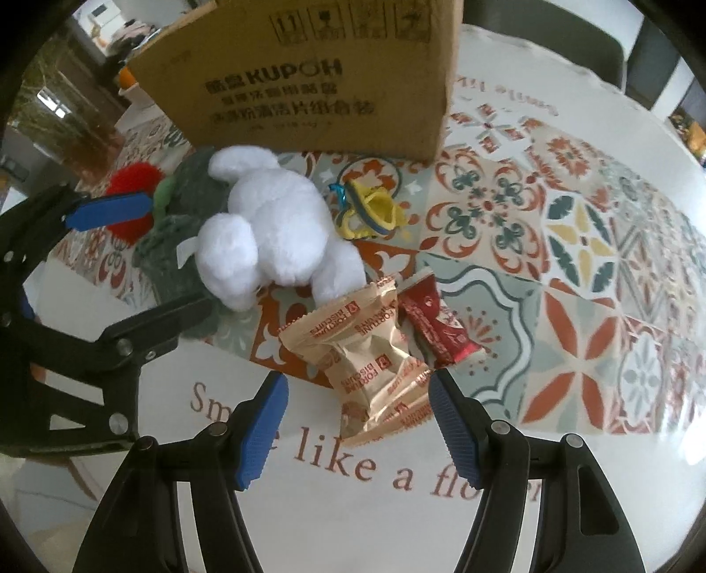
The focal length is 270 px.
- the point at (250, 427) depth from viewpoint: 7.7 cm
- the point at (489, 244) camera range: 17.0 cm
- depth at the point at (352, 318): 13.4 cm
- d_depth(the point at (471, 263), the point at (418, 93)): 4.8 cm
